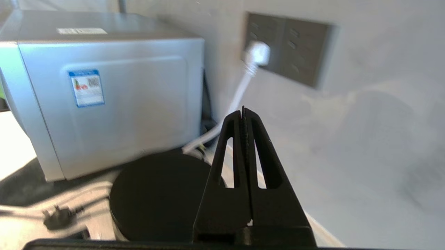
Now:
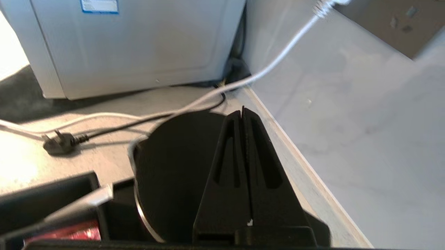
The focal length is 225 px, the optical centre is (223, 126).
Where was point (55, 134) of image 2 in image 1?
[54, 210]
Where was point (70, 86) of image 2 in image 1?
[68, 167]
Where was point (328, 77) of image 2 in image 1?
[273, 116]
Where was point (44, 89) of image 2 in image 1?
[46, 173]
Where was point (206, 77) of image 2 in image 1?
[185, 139]
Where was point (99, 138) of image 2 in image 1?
[93, 206]
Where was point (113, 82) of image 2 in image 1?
[104, 158]
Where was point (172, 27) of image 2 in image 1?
[147, 105]
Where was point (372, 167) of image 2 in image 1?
[328, 179]
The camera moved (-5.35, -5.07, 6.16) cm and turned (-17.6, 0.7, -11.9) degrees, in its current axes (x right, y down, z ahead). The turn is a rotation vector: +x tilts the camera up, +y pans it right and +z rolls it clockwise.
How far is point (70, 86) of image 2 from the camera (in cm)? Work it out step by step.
In image 1: (68, 167)
Lens distortion: small
Corrected for the turn = (68, 167) rotated by (17.6, -0.7, 11.9) degrees = (64, 64)
Disparity in y = 64 - 86 = -22 px
Pixels from centre = 64 - 126 = -62 px
Depth = (focal length * move down - pixels from centre * move ahead) / disparity = (225 * (-5.07) - (-62) * 6.16) / (-22) = (-1140.75 - (-381.92)) / (-22) = -758.83 / (-22) = 34.5 cm
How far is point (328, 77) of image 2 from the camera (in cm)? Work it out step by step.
In image 1: (273, 116)
Lens distortion: small
Corrected for the turn = (273, 116) rotated by (17.6, -0.7, 11.9) degrees = (281, 55)
Disparity in x = 281 - 328 = -47 px
Pixels from centre = 281 - 223 = 58 px
Depth = (focal length * move right - pixels from centre * move ahead) / disparity = (225 * (-5.35) - 58 * 6.16) / (-47) = (-1203.75 - 357.28) / (-47) = -1561.03 / (-47) = 33.2 cm
